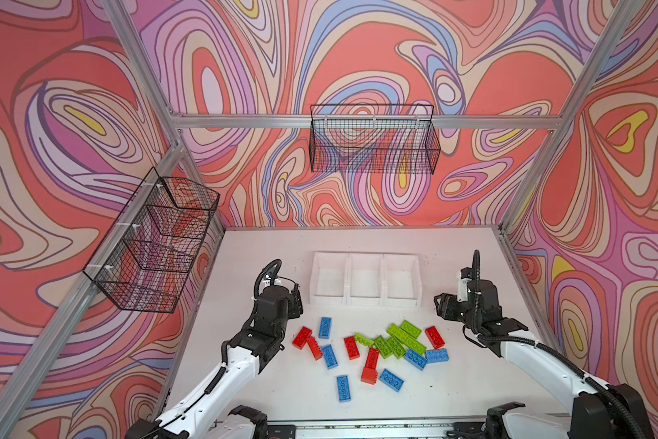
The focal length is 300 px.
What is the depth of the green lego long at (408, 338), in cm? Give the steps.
Real span: about 13.1 cm
Endpoints: (390, 325), (425, 352)
Span in the image = sqrt((425 - 390)^2 + (352 - 325)^2) = 44 px
Depth = focal length * real span / span in the image = 300 * 13.1 / 44 = 89.3 cm
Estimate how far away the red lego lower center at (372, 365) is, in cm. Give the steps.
Real span: about 10.2 cm
Endpoints: (368, 383), (375, 347)
Span in the image = sqrt((375 - 368)^2 + (383 - 347)^2) = 37 px
Depth = focal length * real span / span in the image = 300 * 10.2 / 37 = 82.7 cm
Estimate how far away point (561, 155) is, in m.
0.96
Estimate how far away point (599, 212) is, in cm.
80.0
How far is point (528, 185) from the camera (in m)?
1.11
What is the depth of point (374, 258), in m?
1.05
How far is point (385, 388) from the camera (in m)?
0.83
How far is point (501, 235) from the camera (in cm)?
126.2
